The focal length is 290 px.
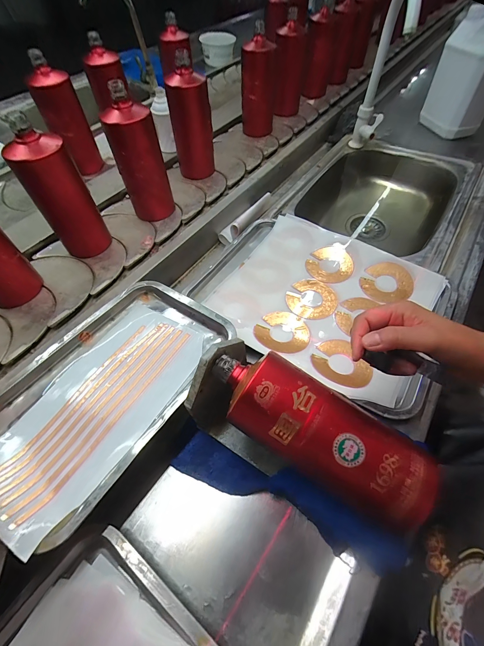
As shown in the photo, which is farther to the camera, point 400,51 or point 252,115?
point 400,51

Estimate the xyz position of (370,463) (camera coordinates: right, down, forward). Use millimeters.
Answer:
(105, 115, 231)

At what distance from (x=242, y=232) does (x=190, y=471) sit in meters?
0.444

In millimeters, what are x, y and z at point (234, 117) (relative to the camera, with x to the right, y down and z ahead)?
(-20, -586, 837)

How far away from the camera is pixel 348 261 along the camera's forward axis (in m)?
0.521

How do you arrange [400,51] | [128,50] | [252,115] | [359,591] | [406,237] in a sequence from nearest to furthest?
[359,591]
[406,237]
[252,115]
[128,50]
[400,51]

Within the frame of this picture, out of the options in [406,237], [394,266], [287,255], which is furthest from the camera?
[406,237]

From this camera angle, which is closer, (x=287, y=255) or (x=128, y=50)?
(x=287, y=255)

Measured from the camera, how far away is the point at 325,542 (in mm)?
293

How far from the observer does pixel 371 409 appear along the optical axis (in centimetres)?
34.8

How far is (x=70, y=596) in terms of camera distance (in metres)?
0.274

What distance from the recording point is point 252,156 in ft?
2.385

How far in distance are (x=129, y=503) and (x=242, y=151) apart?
782 millimetres

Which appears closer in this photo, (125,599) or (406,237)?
(125,599)

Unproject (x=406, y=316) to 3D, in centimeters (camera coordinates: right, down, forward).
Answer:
(16.2, -0.6, 28.2)

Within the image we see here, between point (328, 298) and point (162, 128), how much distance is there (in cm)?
55.3

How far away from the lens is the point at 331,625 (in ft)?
0.836

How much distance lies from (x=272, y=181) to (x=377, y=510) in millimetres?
696

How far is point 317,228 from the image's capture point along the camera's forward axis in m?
0.552

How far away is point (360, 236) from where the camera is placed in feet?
2.242

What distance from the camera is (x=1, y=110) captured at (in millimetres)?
959

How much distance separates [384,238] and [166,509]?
27.18 inches

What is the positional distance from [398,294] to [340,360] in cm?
17.0
